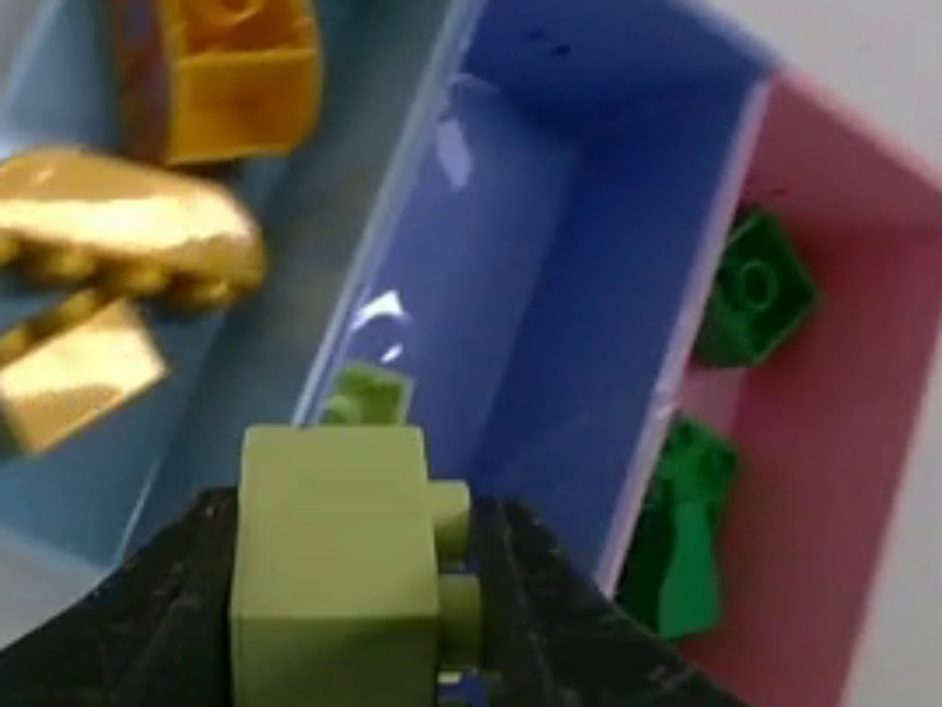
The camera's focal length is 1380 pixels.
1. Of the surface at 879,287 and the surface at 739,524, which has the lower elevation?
the surface at 739,524
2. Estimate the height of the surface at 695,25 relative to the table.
2.9 inches
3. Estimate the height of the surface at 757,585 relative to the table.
1.3 inches
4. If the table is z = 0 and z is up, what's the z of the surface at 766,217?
1.1 inches
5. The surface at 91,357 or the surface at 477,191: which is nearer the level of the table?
the surface at 477,191
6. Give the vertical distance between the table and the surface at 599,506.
2.5 inches
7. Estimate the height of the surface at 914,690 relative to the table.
0.0 inches
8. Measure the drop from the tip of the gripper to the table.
6.8 inches
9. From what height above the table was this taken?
12.1 inches
